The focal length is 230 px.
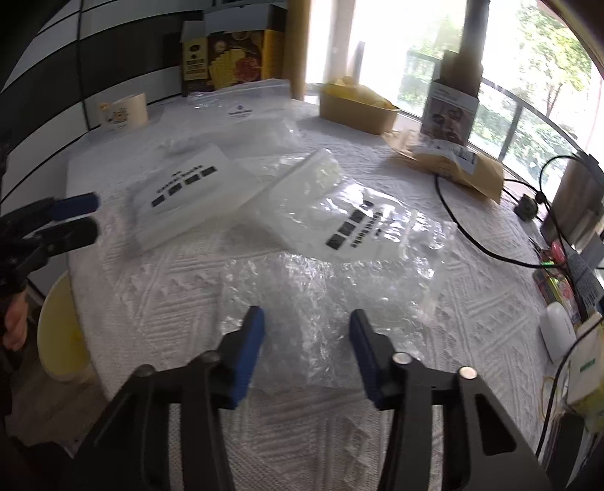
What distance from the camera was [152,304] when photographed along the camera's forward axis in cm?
12.6

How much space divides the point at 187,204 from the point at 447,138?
407 millimetres

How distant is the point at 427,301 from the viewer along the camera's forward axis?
0.464 feet

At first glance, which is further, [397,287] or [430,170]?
[430,170]

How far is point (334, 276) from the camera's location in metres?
0.15

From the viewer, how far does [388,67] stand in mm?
1539

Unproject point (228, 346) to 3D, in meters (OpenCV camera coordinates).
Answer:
(-0.030, 0.036, 0.082)

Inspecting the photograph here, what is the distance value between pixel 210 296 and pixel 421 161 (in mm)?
303

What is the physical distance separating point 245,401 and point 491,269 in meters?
0.23

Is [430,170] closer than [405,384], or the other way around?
[405,384]

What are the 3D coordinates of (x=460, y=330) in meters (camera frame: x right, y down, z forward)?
(0.106, 0.052, 0.125)

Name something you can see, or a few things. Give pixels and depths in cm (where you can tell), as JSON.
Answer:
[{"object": "clear bubble-wrap sheet", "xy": [321, 301]}, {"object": "white tablecloth", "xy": [302, 434], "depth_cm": 8.6}, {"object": "yellow bin", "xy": [60, 332]}]

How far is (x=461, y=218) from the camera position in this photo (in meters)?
0.21

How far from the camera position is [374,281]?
0.497ft

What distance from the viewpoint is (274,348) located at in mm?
117

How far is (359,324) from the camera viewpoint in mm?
102

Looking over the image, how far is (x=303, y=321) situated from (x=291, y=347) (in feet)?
0.06
